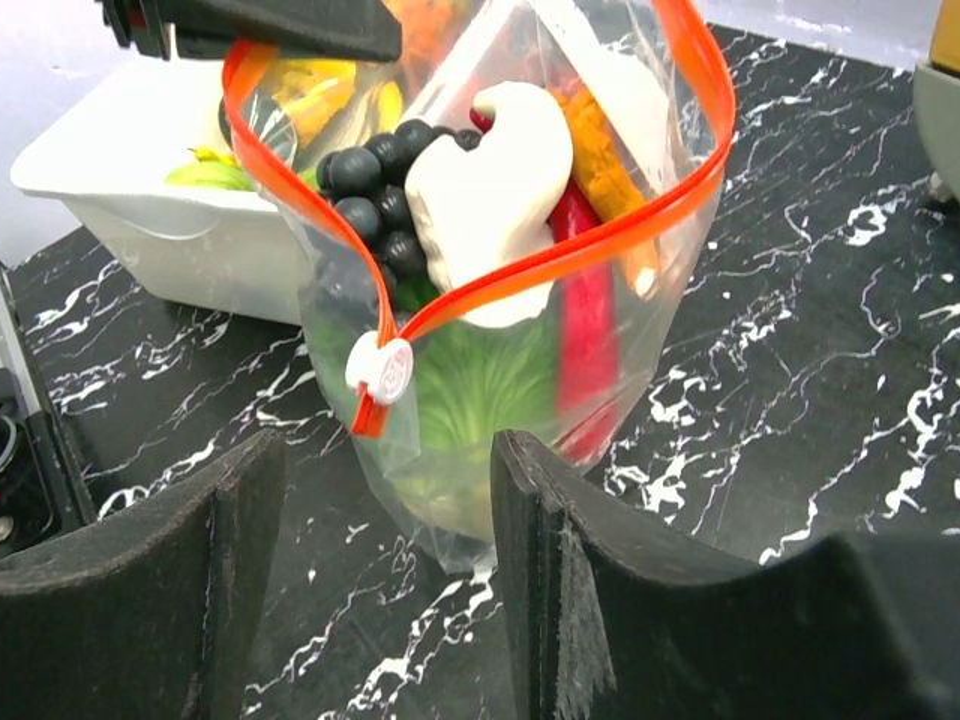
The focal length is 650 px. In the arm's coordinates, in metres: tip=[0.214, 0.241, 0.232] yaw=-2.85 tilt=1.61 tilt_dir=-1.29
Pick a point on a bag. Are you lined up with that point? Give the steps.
Bag: pixel (564, 201)
Going straight down, the gripper lands at: (512, 698)
Gap right in the image ≈ 0.057 m
Gap up in the image ≈ 0.111 m
Image right, in the arm's axes = (cos(yaw), sin(yaw)) = (cos(-2.85), sin(-2.85)) = (-0.958, -0.287)
Image up, in the arm's axes = (-sin(yaw), cos(yaw)) = (0.287, -0.958)
Move = gap right · image right + gap up · image up = 0.057 · (-0.958, -0.287) + 0.111 · (0.287, -0.958) = (-0.023, -0.123) m
Target = tip + move = (0.214, 0.241) + (-0.023, -0.123) = (0.191, 0.118) m
Distance to move = √((-0.023)² + (-0.123)²) = 0.125 m
Lined up (within 0.02 m)? 0.125 ≥ 0.02, so no
